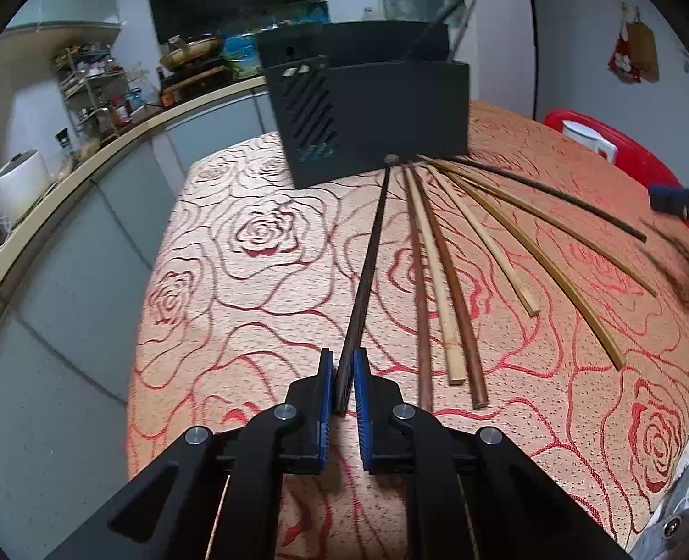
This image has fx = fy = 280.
Locate the orange rose-patterned cloth with one point. Answer 'can't see it' if you can't see it. Answer: <247, 282>
What's the depth to the black utensil holder at <376, 118>? Reply in plain English. Answer 'can't see it' if you can't see it. Answer: I'd estimate 23.7 centimeters.
between the spot at pixel <557, 128> and the spot at pixel <286, 84> which is further from camera
Reply in plain English. Answer: That's the spot at pixel <557, 128>.
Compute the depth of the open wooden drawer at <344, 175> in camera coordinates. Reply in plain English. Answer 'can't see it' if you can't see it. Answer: can't see it
